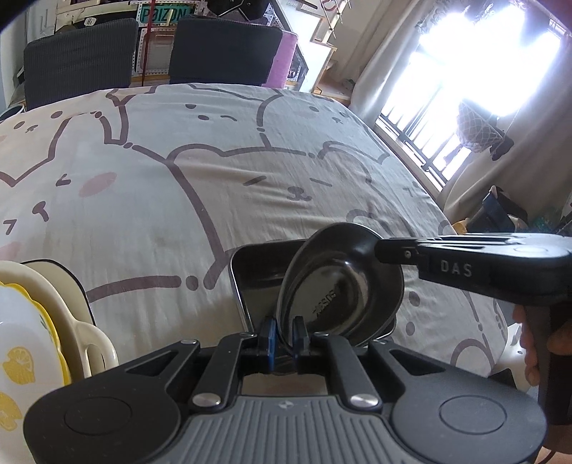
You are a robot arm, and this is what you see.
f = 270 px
**How far is the cream handled dish at (77,321) from me, looking through this camera?**
Close to 125mm.

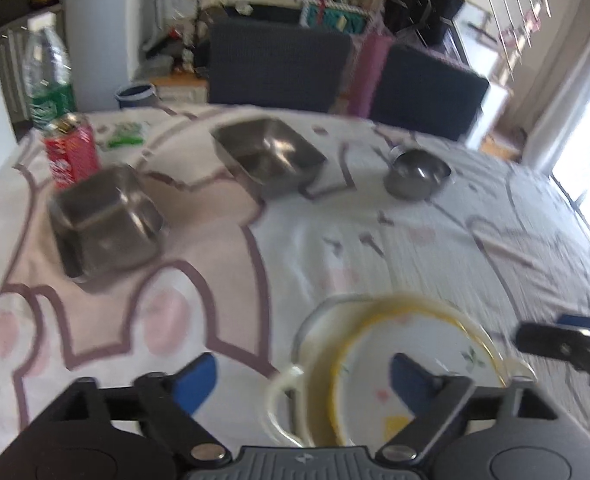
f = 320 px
**How far is the red can at (72,149) from me, looking through this camera?**
Close to 296mm.

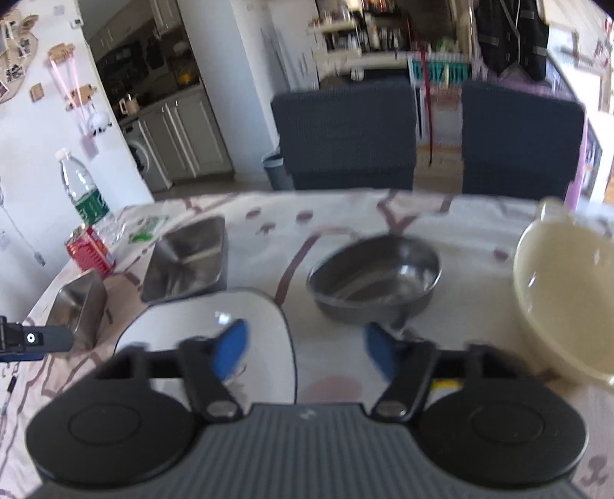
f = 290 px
**How far is the round steel bowl at (373,276) from me, looking through this camera?**
Close to 271mm.

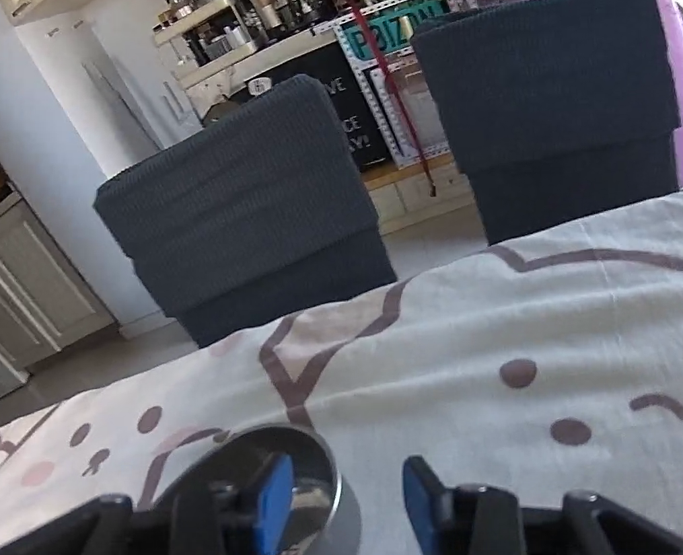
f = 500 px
**How far is the bowl at (318,539) from me, looking through this camera?**
Close to 160mm.

